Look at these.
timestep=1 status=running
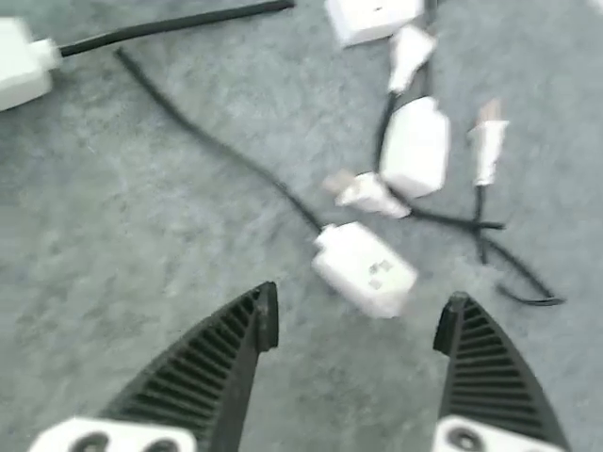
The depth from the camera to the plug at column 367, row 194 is 23.0 cm.
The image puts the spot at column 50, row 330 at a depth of 17.8 cm.
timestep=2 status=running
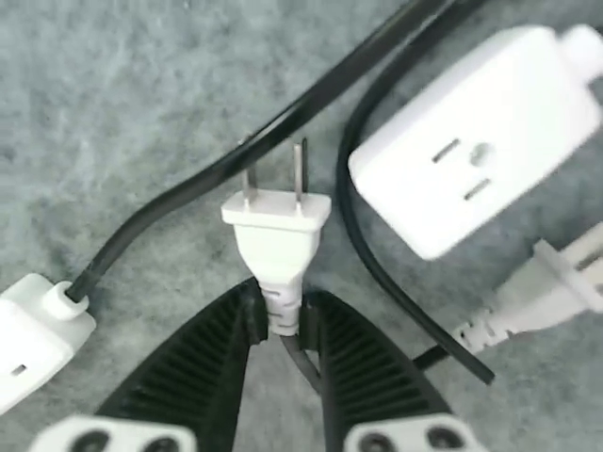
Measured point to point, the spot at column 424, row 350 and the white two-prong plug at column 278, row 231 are 7.7 cm apart.
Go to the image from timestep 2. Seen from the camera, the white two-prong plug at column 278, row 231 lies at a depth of 10.1 cm.
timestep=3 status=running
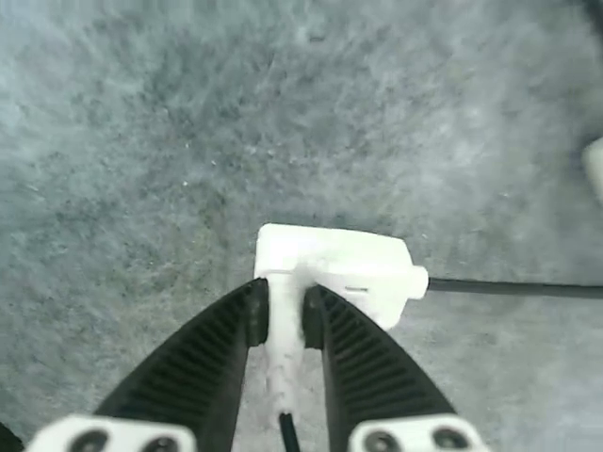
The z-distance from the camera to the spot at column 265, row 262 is 13.9 cm.
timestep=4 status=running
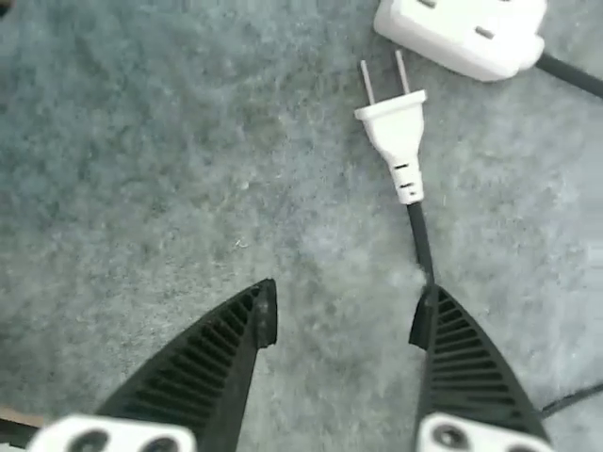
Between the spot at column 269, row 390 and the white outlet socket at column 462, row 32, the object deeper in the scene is the spot at column 269, row 390.
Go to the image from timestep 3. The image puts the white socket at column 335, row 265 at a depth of 13.3 cm.
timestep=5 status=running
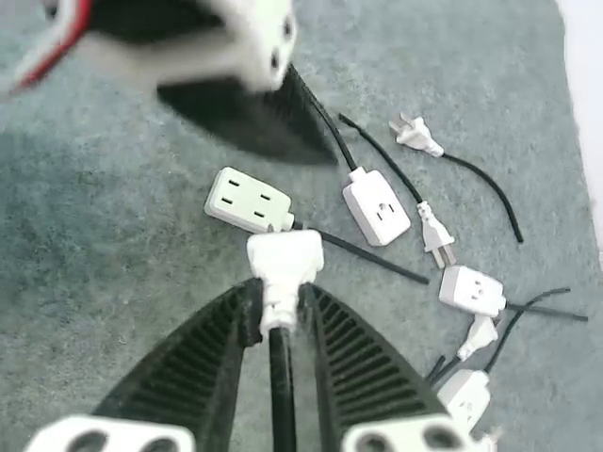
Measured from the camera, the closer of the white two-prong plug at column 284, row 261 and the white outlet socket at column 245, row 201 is the white two-prong plug.
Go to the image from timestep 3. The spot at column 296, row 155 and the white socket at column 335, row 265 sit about 3.7 cm from each other.
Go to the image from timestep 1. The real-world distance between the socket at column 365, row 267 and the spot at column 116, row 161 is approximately 12.8 cm.
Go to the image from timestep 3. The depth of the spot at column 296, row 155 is 13.3 cm.
